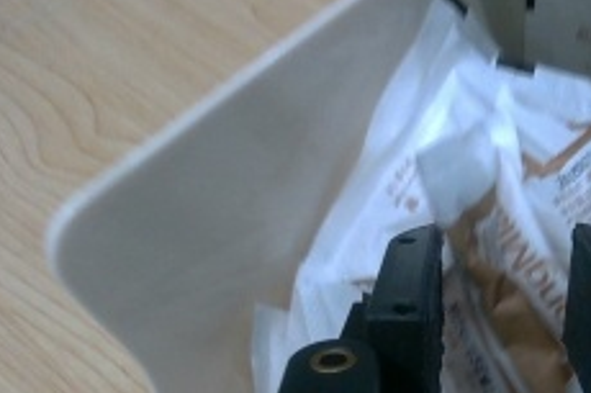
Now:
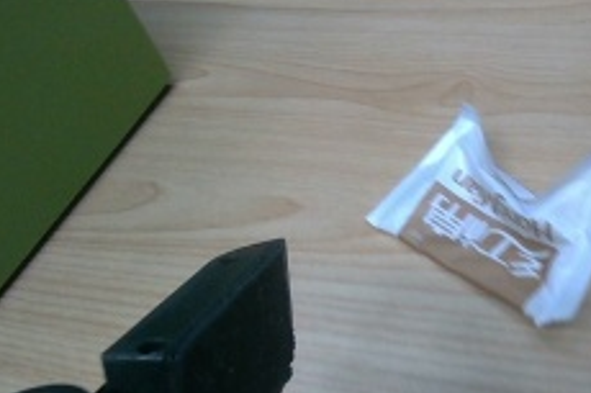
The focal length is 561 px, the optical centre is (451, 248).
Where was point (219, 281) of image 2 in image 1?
on the gripper
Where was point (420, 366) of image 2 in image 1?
out of view
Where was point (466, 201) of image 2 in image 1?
out of view
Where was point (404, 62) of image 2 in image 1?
out of view
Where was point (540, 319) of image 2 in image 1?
out of view
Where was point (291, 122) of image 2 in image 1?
out of view
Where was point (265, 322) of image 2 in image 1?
on the gripper
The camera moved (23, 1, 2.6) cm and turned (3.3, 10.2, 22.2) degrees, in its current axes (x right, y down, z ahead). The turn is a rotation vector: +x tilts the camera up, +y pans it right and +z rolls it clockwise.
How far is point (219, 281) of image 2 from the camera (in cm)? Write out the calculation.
Match in image 1: it moves with the camera, so can't triangulate
Depth ≈ 8.0 cm
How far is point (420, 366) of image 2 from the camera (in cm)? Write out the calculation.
Match in image 1: out of view, so can't triangulate
Depth ≈ 13.6 cm
